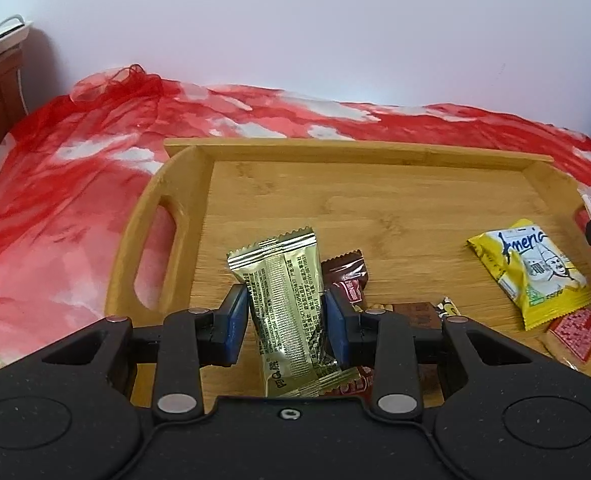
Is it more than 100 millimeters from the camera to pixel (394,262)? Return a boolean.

True

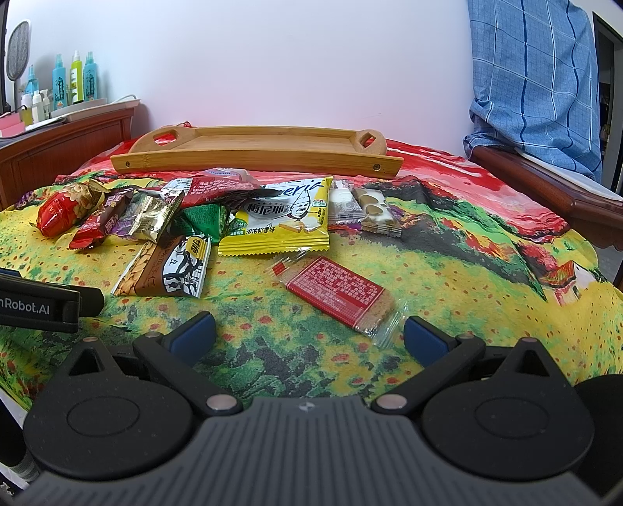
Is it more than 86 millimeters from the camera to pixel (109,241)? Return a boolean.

True

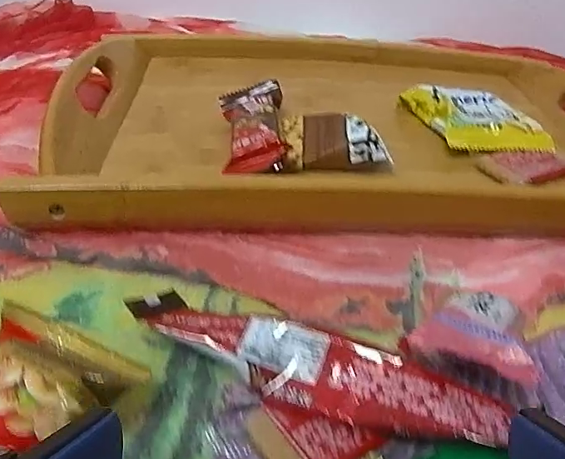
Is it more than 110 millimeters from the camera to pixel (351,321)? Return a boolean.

True

